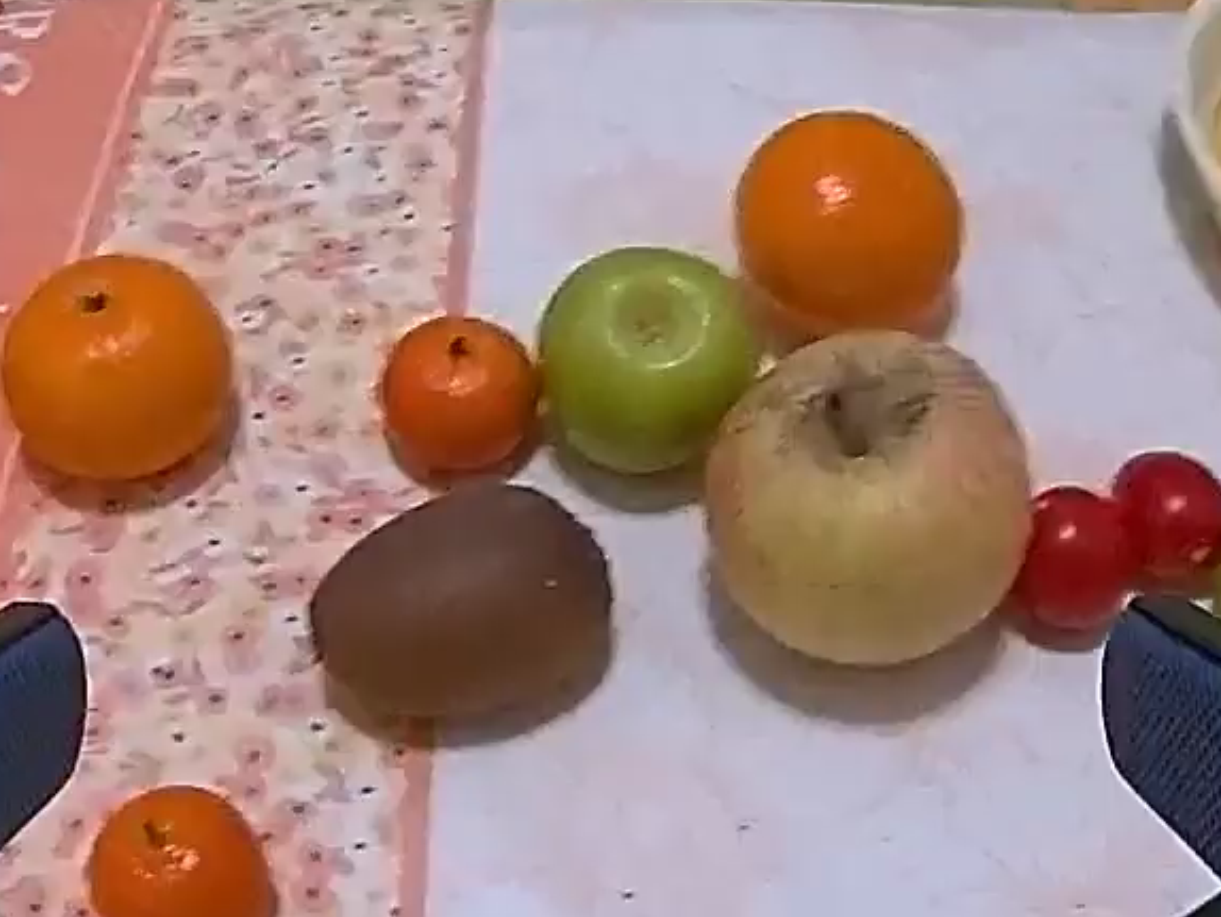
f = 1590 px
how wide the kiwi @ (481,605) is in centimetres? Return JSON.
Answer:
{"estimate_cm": 6.5}
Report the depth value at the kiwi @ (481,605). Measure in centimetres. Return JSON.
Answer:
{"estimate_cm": 33.1}
